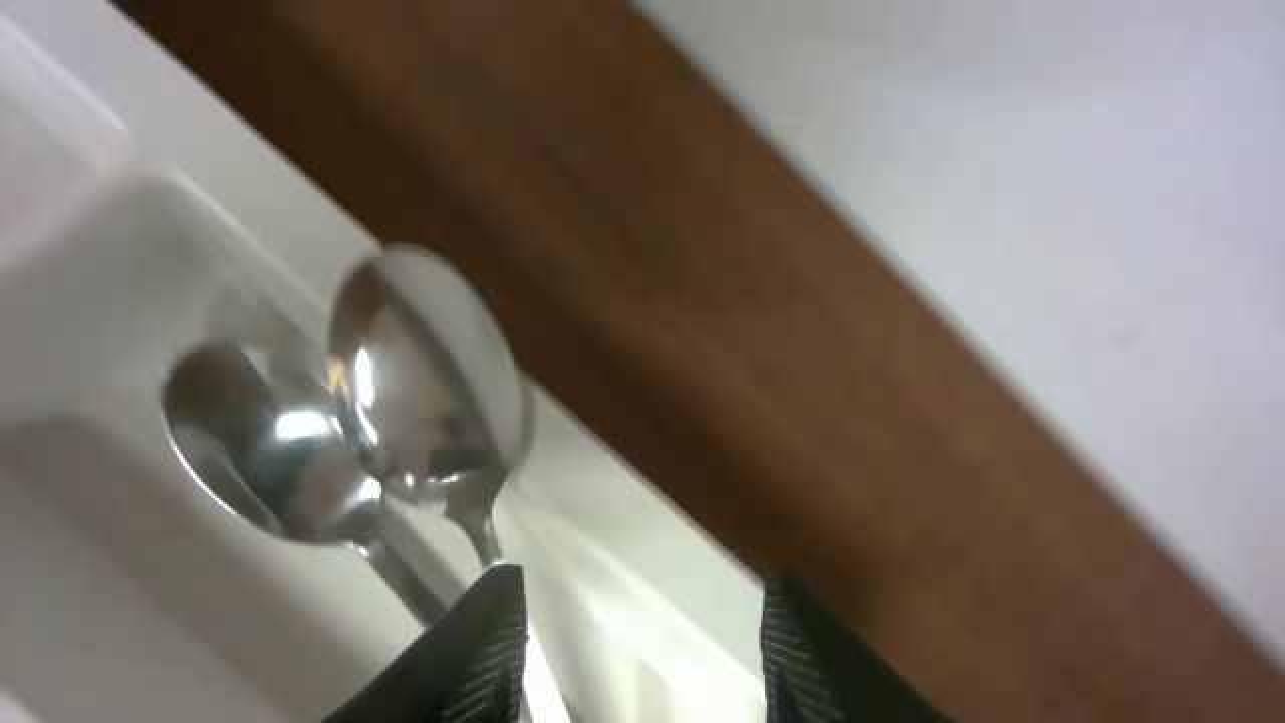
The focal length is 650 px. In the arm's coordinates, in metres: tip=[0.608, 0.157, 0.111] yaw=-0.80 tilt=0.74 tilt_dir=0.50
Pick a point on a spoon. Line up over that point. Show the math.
Spoon: pixel (426, 380)
Going straight down, the gripper lands at: (550, 569)
Error right in the picture ~ -0.037 m
Error up in the picture ~ 0.046 m
Picture right, in the arm's axes = (cos(yaw), sin(yaw)) = (cos(-0.80), sin(-0.80)) = (0.697, -0.717)
Picture up, in the arm's axes = (-sin(yaw), cos(yaw)) = (0.717, 0.697)
Move = error right * picture right + error up * picture up = -0.037 * (0.697, -0.717) + 0.046 * (0.717, 0.697) = (0.007, 0.059) m
Goal = tip + move = (0.608, 0.157) + (0.007, 0.059) = (0.615, 0.216) m
Length of the move = sqrt(0.007**2 + 0.059**2) = 0.059 m
Lined up before moving (within 0.02 m)? 0.059 >= 0.02, so no
